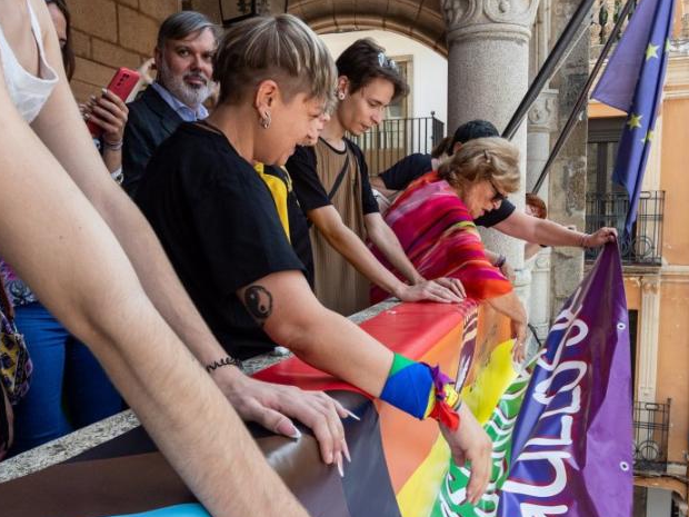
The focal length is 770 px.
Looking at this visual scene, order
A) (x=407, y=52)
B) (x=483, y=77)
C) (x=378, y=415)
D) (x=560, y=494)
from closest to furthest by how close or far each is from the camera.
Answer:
(x=378, y=415) → (x=560, y=494) → (x=483, y=77) → (x=407, y=52)

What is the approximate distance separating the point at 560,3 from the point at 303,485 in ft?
27.7

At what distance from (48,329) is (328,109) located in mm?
1039

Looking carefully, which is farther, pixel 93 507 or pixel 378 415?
pixel 378 415

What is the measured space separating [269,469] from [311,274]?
5.17 feet

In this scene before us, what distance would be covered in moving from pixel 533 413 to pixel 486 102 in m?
2.44

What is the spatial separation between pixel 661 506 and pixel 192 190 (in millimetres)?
13671

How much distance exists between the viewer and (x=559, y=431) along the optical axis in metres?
2.57

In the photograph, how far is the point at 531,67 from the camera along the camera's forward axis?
786 cm

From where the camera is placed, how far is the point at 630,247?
12823 millimetres

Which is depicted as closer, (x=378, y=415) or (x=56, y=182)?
(x=56, y=182)

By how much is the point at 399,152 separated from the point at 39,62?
13.8 meters

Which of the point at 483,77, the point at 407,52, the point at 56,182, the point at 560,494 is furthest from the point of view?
the point at 407,52

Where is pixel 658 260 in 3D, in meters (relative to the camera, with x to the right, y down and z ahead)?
(5.12, 0.04, 12.31)

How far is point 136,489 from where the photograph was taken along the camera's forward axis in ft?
2.91

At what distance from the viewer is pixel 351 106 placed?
10.7 ft

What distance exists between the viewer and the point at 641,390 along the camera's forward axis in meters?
12.6

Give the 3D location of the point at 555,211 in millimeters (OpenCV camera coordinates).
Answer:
(2375, -517, 8600)

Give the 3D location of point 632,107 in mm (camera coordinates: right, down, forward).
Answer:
(1830, -951, 4866)

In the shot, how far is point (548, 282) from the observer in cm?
876

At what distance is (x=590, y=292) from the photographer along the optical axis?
11.3 feet

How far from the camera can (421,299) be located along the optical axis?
284 centimetres

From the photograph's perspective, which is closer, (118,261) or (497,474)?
(118,261)
